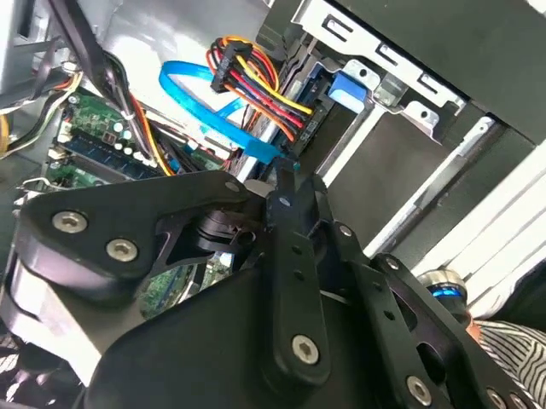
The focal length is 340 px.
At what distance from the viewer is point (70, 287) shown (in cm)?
6.6

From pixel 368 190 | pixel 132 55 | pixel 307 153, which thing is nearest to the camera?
pixel 307 153

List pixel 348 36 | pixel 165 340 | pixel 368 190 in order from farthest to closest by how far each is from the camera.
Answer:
pixel 368 190
pixel 348 36
pixel 165 340

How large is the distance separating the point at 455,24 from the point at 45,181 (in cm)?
33.8

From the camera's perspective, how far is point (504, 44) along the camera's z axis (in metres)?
0.128

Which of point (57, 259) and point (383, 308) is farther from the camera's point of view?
point (383, 308)

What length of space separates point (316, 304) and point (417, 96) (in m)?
0.120

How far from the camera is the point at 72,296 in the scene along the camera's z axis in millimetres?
66

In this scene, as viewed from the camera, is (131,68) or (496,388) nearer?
(496,388)

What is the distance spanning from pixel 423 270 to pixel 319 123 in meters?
0.325

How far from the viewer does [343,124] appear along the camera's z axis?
0.165 m

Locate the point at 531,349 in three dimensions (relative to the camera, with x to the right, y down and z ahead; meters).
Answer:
(0.487, 0.275, 0.626)

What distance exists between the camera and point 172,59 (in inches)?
11.52

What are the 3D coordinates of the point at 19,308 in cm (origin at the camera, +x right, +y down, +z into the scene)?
(-5.7, 2.4, 7.5)

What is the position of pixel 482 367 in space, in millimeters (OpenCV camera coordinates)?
(52, 41, 83)

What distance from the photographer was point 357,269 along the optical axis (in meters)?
0.096

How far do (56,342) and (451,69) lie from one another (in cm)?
15.6

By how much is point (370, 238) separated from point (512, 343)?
682mm

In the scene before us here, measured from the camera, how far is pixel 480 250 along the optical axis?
399 mm

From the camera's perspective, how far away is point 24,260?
0.220 ft

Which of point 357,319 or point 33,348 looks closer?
point 357,319

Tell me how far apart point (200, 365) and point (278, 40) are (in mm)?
118

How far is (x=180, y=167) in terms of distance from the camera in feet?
0.893
